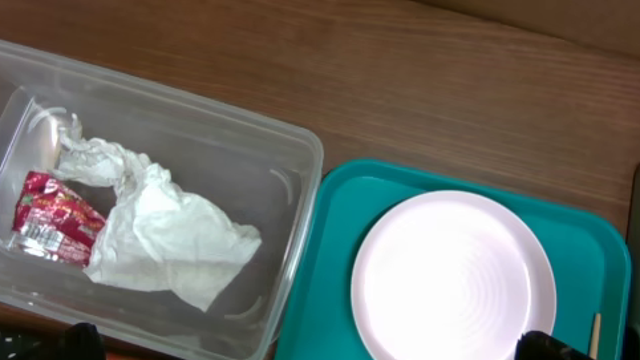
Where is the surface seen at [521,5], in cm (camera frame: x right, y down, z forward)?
(20.0, -17.3, 43.7)

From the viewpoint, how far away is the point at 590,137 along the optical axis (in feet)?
1.466

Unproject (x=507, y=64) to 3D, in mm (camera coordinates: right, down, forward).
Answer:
(197, -121, 460)

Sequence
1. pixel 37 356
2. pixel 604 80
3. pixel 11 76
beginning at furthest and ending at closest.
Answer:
pixel 604 80, pixel 11 76, pixel 37 356

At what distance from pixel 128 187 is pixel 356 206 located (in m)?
0.209

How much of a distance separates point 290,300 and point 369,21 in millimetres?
299

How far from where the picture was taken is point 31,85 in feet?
1.338

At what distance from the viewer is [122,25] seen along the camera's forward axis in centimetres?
45.7

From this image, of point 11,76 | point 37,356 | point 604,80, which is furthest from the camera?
point 604,80

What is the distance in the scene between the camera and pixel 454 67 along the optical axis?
458 millimetres

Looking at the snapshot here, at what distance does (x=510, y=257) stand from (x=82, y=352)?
40.0cm

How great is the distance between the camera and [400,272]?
0.405 metres

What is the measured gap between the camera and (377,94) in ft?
1.473

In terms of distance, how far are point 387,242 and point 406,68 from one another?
0.603 feet

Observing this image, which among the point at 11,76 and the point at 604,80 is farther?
the point at 604,80

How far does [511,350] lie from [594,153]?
21.6 cm

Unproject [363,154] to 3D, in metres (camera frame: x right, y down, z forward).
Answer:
(0.043, -0.025, 0.436)

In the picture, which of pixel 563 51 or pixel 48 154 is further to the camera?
pixel 563 51

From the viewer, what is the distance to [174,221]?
14.61 inches

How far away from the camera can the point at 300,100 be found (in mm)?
446

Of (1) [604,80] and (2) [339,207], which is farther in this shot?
(1) [604,80]

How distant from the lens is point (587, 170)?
1.441 feet

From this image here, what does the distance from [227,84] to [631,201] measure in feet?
1.388
